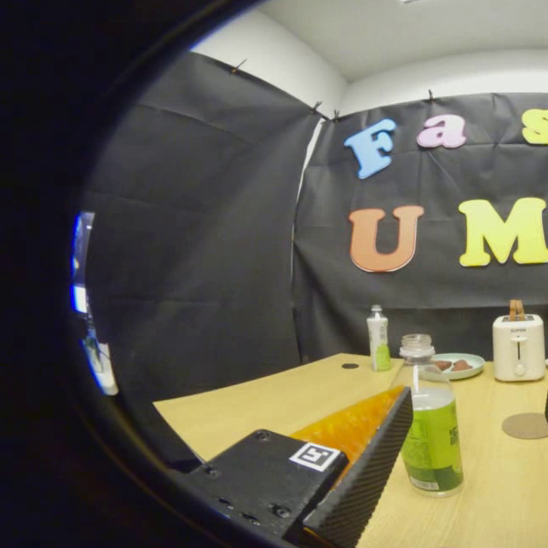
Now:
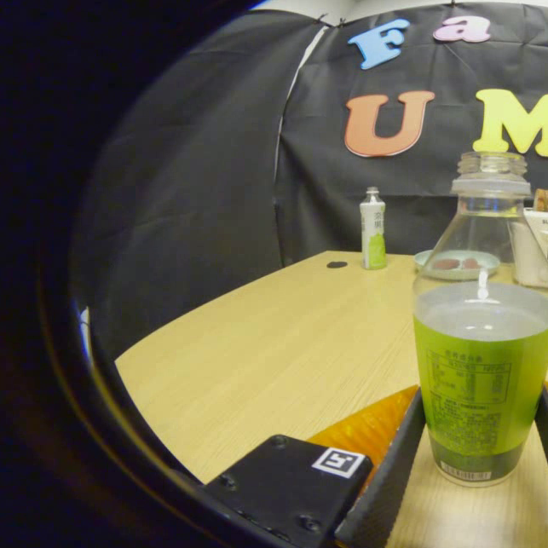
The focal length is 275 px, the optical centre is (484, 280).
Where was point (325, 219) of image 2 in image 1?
[339, 327]
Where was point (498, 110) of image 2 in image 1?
[479, 222]
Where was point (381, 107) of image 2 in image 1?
[379, 222]
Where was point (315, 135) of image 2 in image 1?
[325, 247]
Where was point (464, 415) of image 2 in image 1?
[414, 446]
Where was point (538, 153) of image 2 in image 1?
[516, 261]
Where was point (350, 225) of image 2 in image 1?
[360, 335]
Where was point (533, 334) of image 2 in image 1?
[435, 411]
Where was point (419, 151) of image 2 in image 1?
[415, 266]
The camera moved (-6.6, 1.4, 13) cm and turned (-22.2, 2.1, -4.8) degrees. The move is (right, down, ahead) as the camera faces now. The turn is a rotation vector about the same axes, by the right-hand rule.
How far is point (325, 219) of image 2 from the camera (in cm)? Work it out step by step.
Match in image 1: (339, 327)
Lens distortion: too large to triangulate
Estimated depth ≈ 77.7 cm
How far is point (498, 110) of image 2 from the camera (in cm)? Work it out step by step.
Match in image 1: (479, 222)
Lens distortion: too large to triangulate
Estimated depth ≈ 71.4 cm
